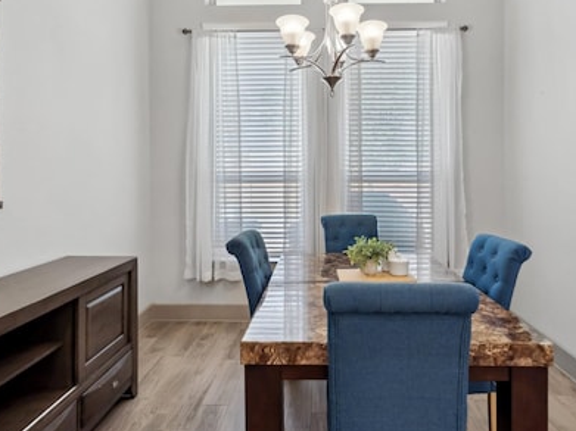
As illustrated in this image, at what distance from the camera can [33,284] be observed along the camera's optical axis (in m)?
2.12

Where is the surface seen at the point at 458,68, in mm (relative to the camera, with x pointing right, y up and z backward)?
(1504, 1296, -3826)

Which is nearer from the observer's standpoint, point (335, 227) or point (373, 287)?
point (373, 287)

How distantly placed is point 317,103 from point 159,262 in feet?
6.68

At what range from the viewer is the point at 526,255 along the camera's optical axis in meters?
2.06

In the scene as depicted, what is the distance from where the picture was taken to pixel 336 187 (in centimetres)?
403

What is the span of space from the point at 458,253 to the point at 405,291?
2930 mm

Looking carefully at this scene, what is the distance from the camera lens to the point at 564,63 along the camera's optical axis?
9.44ft

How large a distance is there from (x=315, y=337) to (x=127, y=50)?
309cm

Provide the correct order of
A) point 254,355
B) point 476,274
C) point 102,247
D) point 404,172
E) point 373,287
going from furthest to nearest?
point 404,172, point 102,247, point 476,274, point 254,355, point 373,287

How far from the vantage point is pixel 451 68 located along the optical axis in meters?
3.83

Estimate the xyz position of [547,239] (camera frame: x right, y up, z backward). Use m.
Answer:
(1.86, -0.17, -3.20)

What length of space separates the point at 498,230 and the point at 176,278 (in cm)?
295

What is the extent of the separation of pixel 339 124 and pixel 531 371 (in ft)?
9.44

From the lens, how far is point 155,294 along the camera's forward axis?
14.1ft

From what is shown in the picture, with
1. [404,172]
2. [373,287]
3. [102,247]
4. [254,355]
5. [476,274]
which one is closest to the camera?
[373,287]

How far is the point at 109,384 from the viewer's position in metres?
2.51

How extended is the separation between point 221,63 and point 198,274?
1.89m

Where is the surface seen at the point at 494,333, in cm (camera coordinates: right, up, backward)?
(69, -39, -153)

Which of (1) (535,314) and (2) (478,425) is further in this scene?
(1) (535,314)

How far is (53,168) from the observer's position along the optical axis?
2692mm

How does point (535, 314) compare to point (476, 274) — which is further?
point (535, 314)

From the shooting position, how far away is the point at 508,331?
1.54 meters
